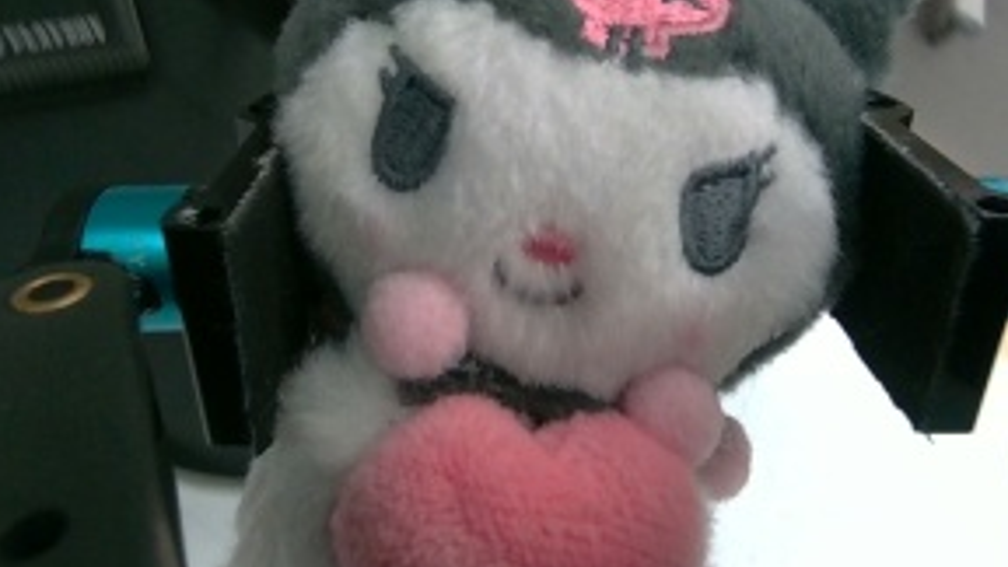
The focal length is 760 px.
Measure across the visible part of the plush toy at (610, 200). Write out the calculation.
Actual size ≈ 6.2 cm
Edge pixels: (287, 162), (843, 229)
Apparent size = √((843 - 287)² + (229 - 162)²) = 560 px
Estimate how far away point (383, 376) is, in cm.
8.0
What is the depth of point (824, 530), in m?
0.25
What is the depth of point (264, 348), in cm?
8.2
